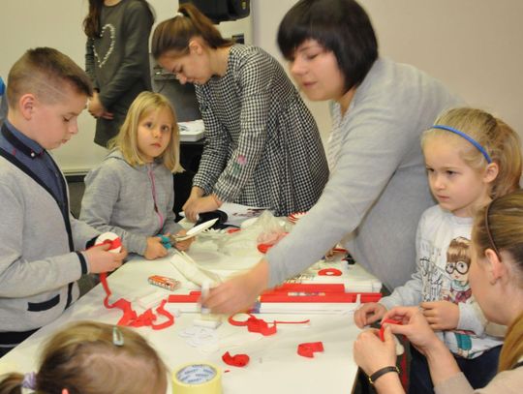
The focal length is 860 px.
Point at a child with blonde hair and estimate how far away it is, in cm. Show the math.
Location: (138, 179)
Opposite edges: (127, 249), (152, 94)
Size in pixels = √((152 - 127)² + (249 - 94)²) = 157 px
Actual size ≈ 48.6 cm
Depth = focal length × actual size / size in pixels = 860 × 48.6 / 157 = 266.2 cm
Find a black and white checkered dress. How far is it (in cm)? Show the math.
Location: (259, 137)
Opposite edges: (231, 48), (286, 213)
Size in pixels = √((286 - 231)² + (213 - 48)²) = 174 px
Actual size ≈ 58.4 cm
Depth = focal length × actual size / size in pixels = 860 × 58.4 / 174 = 288.6 cm
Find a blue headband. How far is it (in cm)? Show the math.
Location: (466, 137)
Opposite edges: (434, 125), (491, 159)
Size in pixels = √((491 - 434)² + (159 - 125)²) = 66 px
Actual size ≈ 15.9 cm
Depth = focal length × actual size / size in pixels = 860 × 15.9 / 66 = 207.2 cm
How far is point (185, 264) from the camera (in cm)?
227.9
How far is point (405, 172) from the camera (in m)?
2.21
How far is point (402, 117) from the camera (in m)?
2.04
